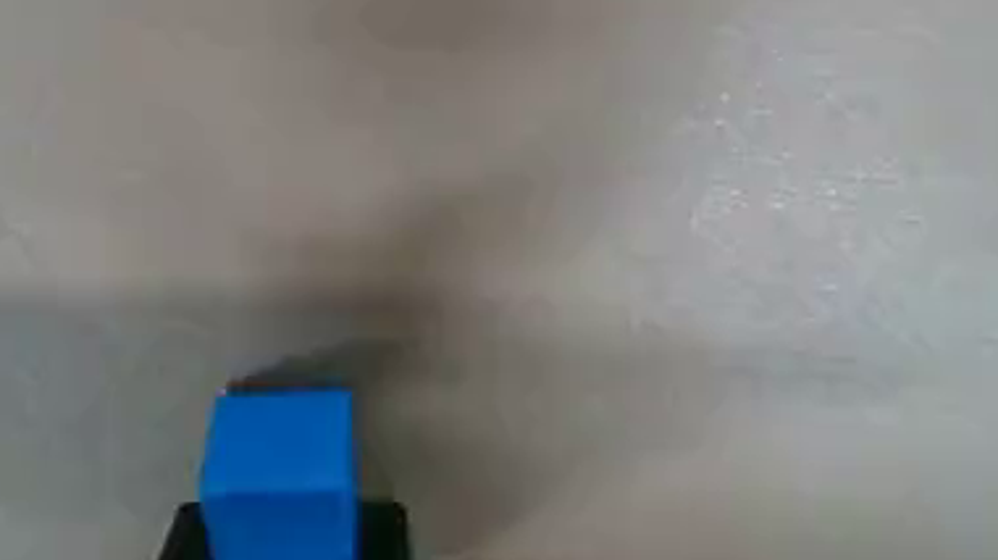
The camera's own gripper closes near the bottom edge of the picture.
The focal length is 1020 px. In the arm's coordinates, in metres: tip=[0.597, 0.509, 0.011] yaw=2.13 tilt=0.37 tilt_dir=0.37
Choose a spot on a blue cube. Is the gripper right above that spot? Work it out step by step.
Blue cube: pixel (282, 516)
Going straight down, the gripper lands at: (299, 547)
Error right in the image ~ 0.002 m
Error up in the image ~ 0.027 m
Image right, in the arm's axes = (cos(yaw), sin(yaw)) = (cos(2.13), sin(2.13)) = (-0.531, 0.848)
Image up, in the arm's axes = (-sin(yaw), cos(yaw)) = (-0.848, -0.531)
Move = error right * image right + error up * image up = 0.002 * (-0.531, 0.848) + 0.027 * (-0.848, -0.531) = (-0.024, -0.013) m
Goal = tip + move = (0.597, 0.509) + (-0.024, -0.013) = (0.573, 0.496) m
Distance to move = sqrt((-0.024)**2 + (-0.013)**2) = 0.027 m
Lined up (within 0.02 m)? 0.027 >= 0.02, so no
